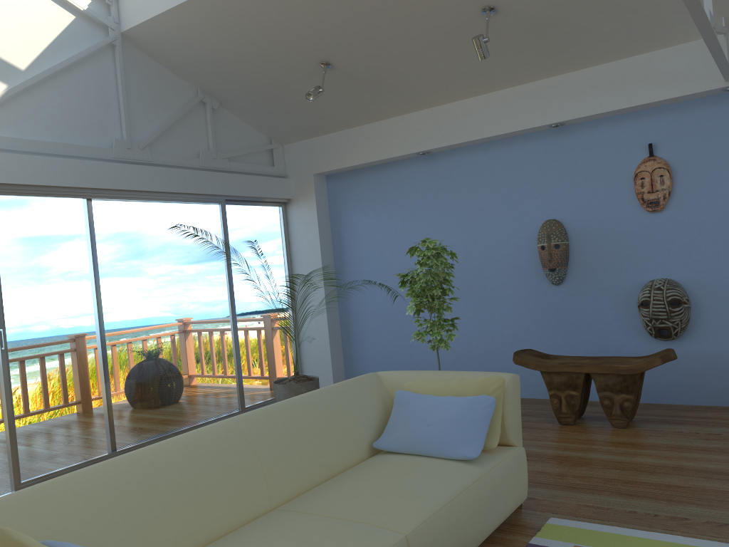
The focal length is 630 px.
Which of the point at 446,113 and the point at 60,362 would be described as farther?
the point at 446,113

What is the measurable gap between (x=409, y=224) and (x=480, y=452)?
11.2 feet

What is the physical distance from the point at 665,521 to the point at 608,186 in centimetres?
279

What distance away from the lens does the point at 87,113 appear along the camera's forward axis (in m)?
4.74

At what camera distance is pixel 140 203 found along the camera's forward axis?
502cm

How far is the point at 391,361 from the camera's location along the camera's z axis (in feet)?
20.0

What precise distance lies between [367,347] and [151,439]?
2.21 m

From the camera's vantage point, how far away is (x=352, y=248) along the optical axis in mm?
6279

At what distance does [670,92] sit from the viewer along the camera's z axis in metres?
4.40

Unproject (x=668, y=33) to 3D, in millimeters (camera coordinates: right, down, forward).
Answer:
(2049, -1617, 4260)

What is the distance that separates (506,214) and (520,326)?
3.14ft

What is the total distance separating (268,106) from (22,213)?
236 centimetres

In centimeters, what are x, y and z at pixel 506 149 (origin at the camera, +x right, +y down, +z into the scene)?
(119, -104, 531)

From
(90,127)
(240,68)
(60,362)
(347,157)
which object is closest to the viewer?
(60,362)

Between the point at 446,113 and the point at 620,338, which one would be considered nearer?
the point at 620,338

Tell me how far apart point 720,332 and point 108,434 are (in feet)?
14.7

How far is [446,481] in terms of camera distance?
2504 millimetres

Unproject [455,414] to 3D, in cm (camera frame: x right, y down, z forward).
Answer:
(41, 64, 287)

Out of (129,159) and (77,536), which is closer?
(77,536)

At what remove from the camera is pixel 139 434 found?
4.86 m

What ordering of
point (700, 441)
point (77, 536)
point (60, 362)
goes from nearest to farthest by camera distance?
point (77, 536), point (700, 441), point (60, 362)

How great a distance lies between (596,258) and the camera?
4946 millimetres

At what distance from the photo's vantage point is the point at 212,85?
18.1 ft
